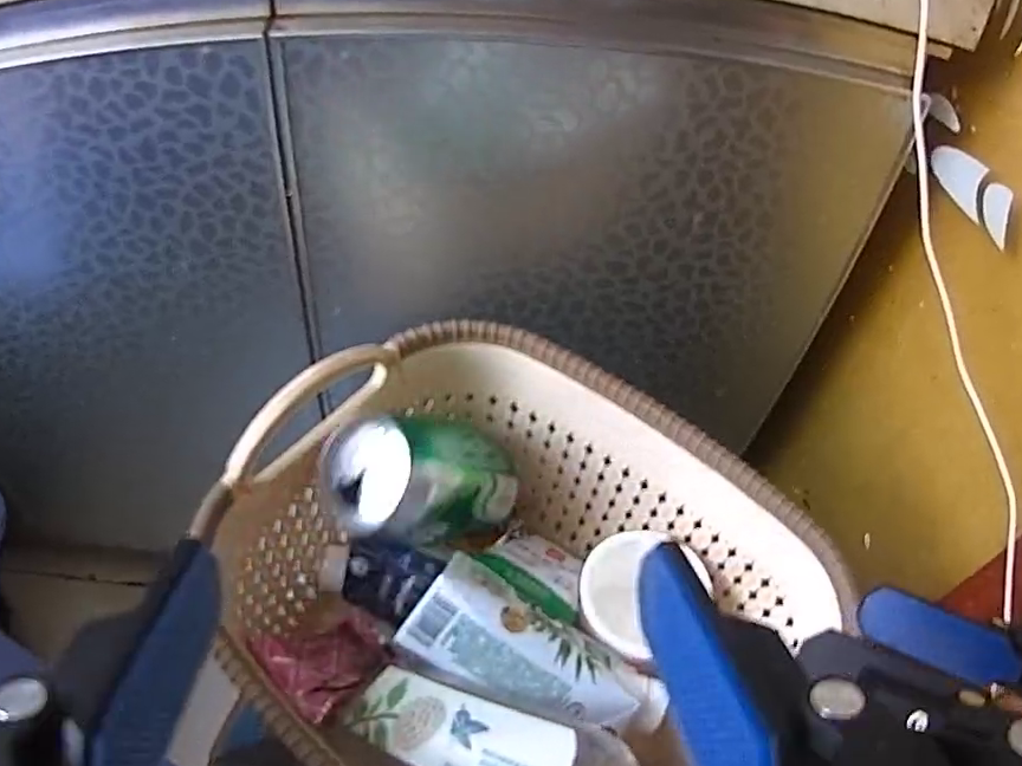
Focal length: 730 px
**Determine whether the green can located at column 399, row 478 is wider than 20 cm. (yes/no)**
No

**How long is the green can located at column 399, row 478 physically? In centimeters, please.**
11.3

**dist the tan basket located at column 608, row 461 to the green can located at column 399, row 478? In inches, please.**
4.8

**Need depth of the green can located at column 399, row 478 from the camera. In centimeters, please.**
35.5

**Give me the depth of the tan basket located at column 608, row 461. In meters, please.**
0.398

